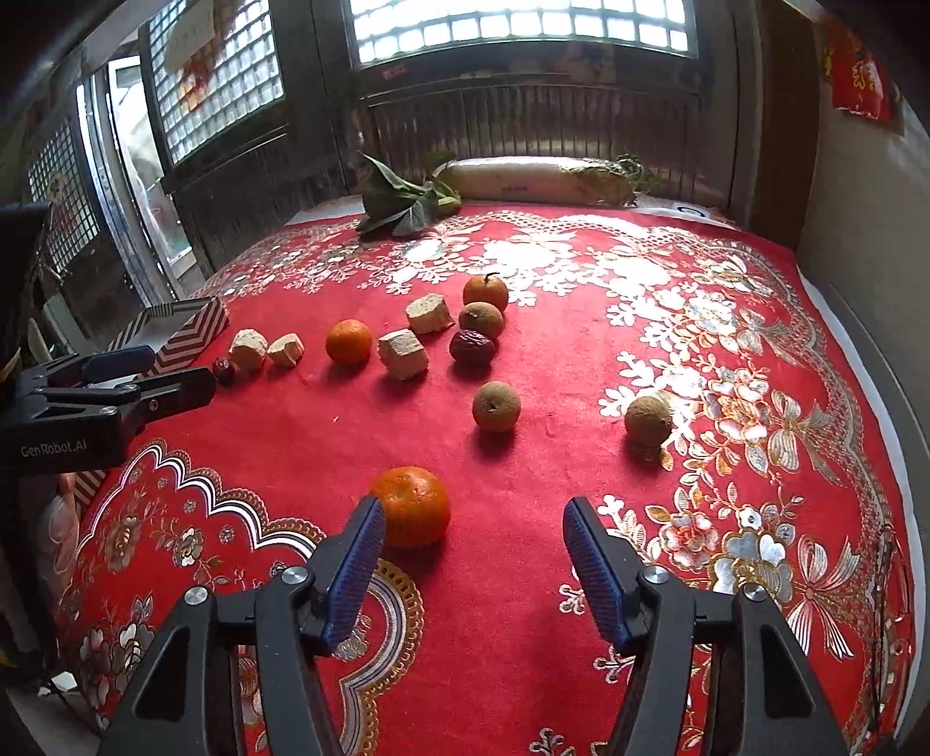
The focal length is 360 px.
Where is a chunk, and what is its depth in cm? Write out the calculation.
Location: (401, 353)
Edge pixels: (390, 332), (414, 375)
Apparent span = sqrt((414 - 390)^2 + (375 - 332)^2) = 49 px
Physical span: about 2.9 cm
Depth = focal length * physical span / apparent span = 360 * 2.9 / 49 = 21.3 cm
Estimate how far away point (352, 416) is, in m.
0.201
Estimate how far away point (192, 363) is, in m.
0.278
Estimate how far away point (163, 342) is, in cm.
32.2
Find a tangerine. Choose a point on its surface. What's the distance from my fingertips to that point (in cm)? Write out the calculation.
Where the fingertips would meet: at (471, 512), depth: about 12.9 cm
Tangerine: at (411, 494), depth: about 13.1 cm
Ahead = object depth - fingertip depth = 13.1 - 12.9 = 0.2 cm
Right of the fingertips: about -2.2 cm
Down from the fingertips: about -0.6 cm
Total distance = sqrt(ahead^2 + right^2 + down^2) = sqrt(0.2^2 + (-2.2)^2 + (-0.6)^2) = 2.3 cm
